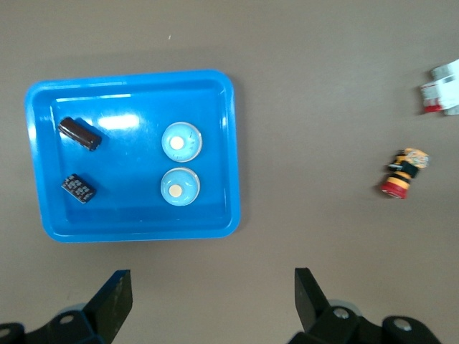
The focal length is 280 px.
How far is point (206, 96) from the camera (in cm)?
44.7
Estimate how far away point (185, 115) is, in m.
0.453
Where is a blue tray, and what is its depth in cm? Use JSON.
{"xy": [130, 109], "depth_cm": 45.6}
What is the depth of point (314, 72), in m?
0.437
